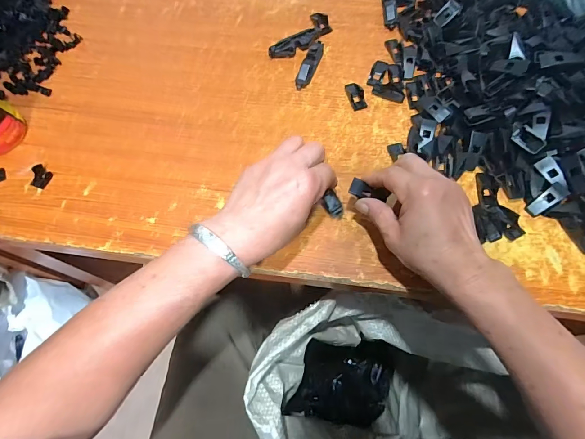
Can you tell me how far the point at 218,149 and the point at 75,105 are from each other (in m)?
0.214

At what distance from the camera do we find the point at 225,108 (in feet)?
1.456

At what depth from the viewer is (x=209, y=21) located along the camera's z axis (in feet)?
1.679

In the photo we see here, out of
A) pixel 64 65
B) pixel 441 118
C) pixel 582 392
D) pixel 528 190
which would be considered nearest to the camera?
pixel 582 392

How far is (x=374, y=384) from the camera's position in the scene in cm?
75.9

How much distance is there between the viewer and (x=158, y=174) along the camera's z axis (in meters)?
0.405

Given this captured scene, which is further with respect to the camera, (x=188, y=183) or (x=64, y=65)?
(x=64, y=65)

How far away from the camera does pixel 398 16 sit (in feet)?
1.577

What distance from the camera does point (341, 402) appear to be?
0.759 m

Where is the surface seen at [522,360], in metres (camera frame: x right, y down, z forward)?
(0.165, 0.101, 0.246)

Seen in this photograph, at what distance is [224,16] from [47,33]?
258mm

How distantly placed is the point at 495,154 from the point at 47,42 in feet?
2.027

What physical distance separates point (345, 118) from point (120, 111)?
29.4cm

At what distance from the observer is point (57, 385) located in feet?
0.773

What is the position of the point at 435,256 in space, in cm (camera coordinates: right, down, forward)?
(11.5, 3.0, 27.4)

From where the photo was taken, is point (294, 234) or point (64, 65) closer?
point (294, 234)

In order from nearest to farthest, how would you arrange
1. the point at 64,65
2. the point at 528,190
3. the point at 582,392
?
1. the point at 582,392
2. the point at 528,190
3. the point at 64,65

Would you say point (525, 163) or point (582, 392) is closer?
point (582, 392)

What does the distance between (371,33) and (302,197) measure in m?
0.329

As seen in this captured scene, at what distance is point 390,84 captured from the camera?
441 millimetres

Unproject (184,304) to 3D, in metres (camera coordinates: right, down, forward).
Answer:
(-0.084, 0.066, 0.267)

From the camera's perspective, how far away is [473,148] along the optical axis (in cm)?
37.5

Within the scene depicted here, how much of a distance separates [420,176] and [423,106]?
0.182 meters
